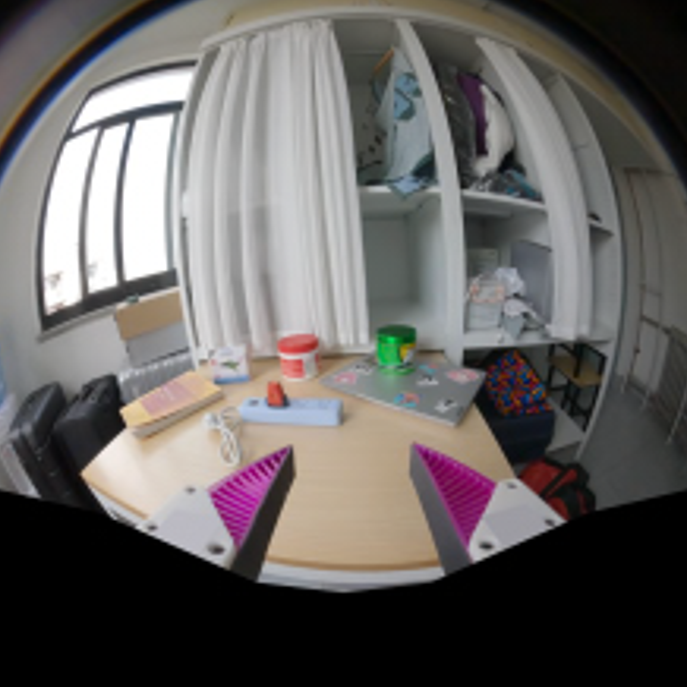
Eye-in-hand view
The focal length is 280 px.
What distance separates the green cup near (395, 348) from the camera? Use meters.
0.573 meters
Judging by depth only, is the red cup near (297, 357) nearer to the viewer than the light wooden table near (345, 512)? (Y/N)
N
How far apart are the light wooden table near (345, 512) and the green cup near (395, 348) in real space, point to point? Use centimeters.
36.4 centimeters
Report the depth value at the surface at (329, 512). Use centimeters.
28.2 centimeters
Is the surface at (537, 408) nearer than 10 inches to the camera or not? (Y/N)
N
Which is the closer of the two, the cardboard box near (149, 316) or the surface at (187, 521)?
the surface at (187, 521)
